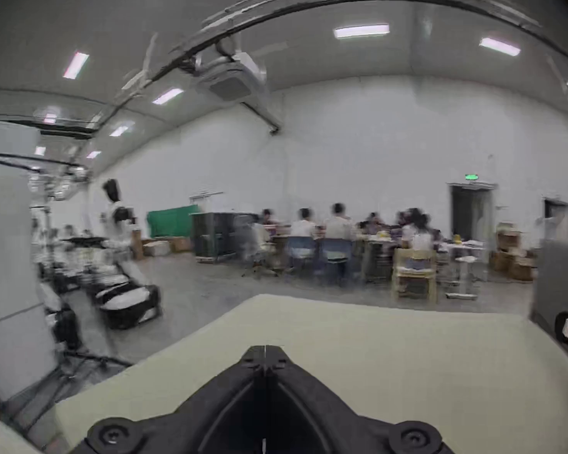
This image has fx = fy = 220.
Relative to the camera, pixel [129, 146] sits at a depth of 8.54 metres.
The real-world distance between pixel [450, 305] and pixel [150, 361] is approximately 3.24 metres.
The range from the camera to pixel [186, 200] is 8.34 metres.
